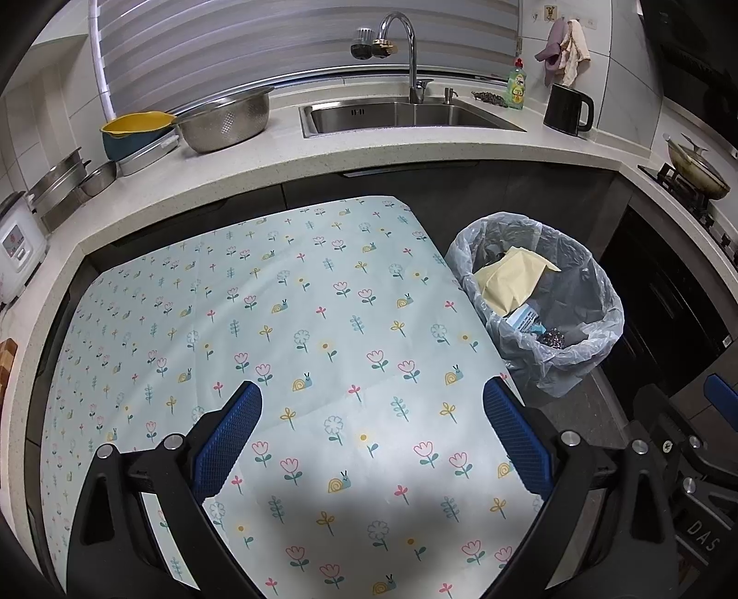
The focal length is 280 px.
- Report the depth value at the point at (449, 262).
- approx. 35 centimeters
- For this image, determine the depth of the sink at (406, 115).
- approx. 82 centimeters
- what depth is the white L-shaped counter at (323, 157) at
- approx. 44 centimeters
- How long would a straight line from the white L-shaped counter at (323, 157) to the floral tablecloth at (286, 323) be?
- approx. 31 centimeters
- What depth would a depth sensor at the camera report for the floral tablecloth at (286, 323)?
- approx. 29 centimeters
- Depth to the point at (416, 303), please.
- approx. 30 centimeters
